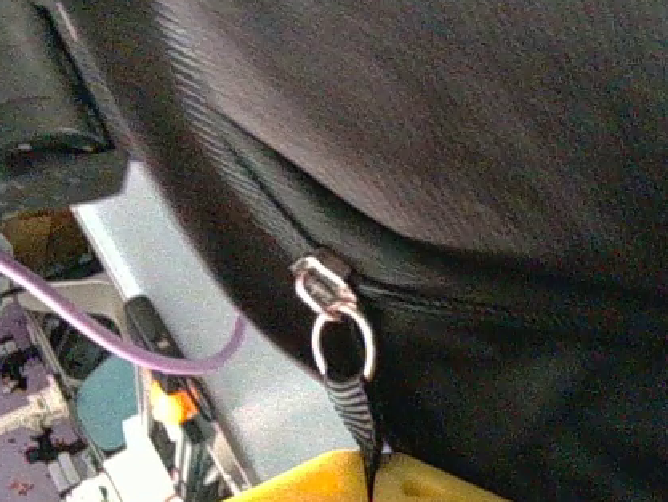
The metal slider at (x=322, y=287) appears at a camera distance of 0.099 metres.
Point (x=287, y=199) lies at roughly 0.104 metres from the camera.
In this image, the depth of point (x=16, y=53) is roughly 0.228 metres.
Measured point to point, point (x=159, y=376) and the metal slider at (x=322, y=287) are 0.587 metres apart.
